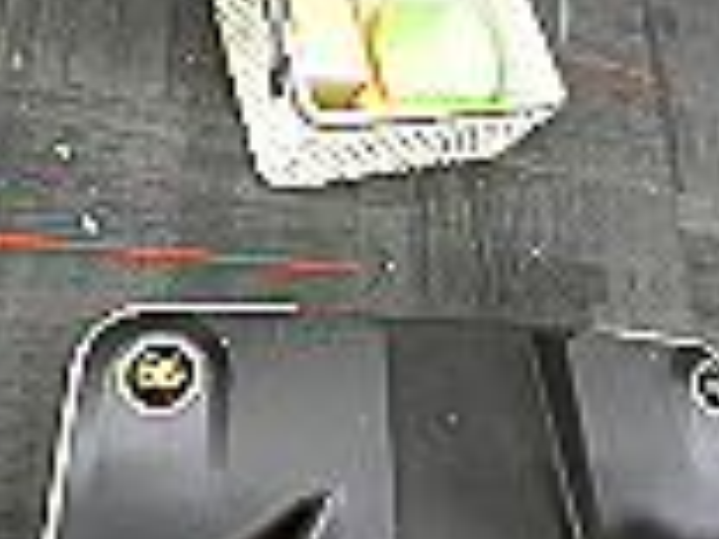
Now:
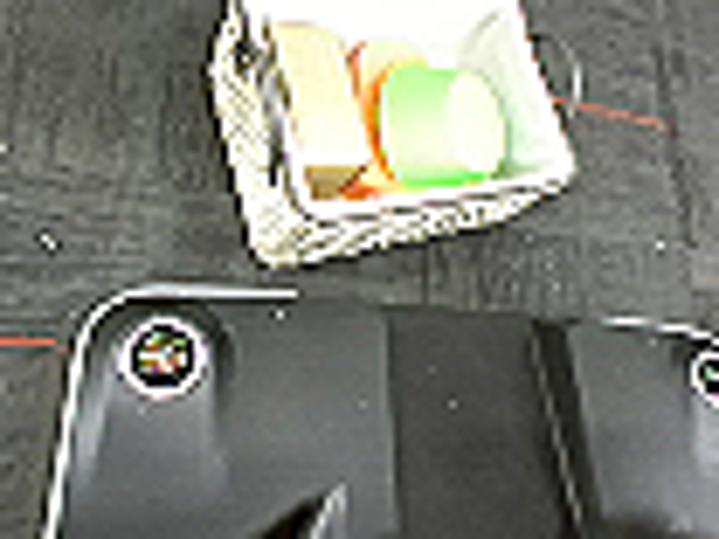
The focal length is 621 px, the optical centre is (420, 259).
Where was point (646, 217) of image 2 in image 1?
[636, 162]
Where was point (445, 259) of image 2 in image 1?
[441, 189]
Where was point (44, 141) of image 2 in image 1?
[59, 61]
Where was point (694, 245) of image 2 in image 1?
[683, 190]
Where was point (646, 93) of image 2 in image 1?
[633, 45]
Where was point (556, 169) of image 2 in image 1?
[548, 95]
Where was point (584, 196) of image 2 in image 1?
[576, 140]
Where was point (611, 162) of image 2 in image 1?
[602, 109]
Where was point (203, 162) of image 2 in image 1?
[210, 87]
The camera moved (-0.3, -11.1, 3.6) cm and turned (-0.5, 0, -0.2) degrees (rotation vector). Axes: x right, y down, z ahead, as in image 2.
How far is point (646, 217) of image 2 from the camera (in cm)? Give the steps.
Same point in image 1: (636, 162)
Lens distortion: small
Without the rotation = (636, 162) rotated by (0.5, 0, 0.2) degrees = (637, 157)
Parallax in y = 157 - 217 = -60 px
Pixels from centre = 157 - 259 = -102 px
Depth = (focal length · move down - pixels from centre · move ahead) / parallax = (621 · (-11.1) - (-102) · 3.6) / (-60) = (-6893.1 - (-367.2)) / (-60) = -6525.9 / (-60) = 108.8 cm
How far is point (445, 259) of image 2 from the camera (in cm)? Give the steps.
Same point in image 1: (441, 189)
Lens distortion: small
Without the rotation = (441, 189) rotated by (0.5, 0, 0.2) degrees = (441, 184)
Parallax in y = 184 - 259 = -75 px
Pixels from centre = 184 - 259 = -75 px
Depth = (focal length · move down - pixels from centre · move ahead) / parallax = (621 · (-11.1) - (-75) · 3.6) / (-75) = (-6893.1 - (-270)) / (-75) = -6623.1 / (-75) = 88.3 cm
